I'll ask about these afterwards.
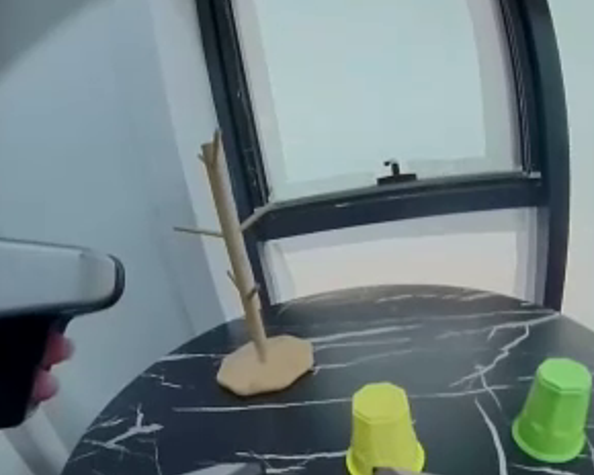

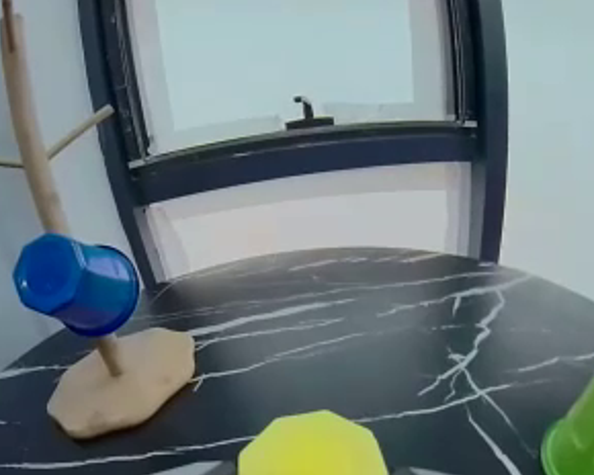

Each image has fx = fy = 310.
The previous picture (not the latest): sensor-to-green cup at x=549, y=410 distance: 18 centimetres
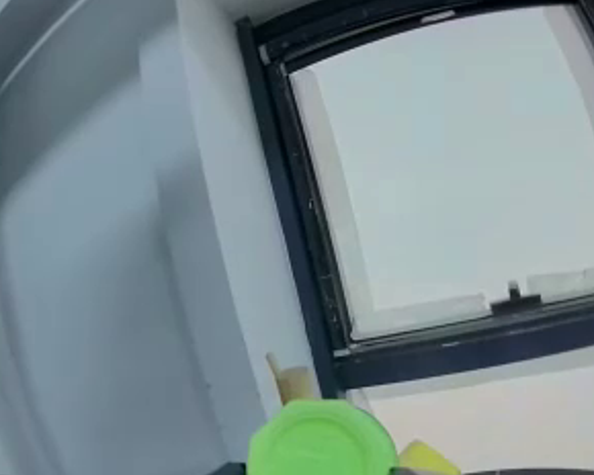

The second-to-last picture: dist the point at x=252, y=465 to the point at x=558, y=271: 134 centimetres
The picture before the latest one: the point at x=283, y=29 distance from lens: 73 centimetres
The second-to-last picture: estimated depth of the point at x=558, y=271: 96 centimetres
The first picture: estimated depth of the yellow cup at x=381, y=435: 21 centimetres
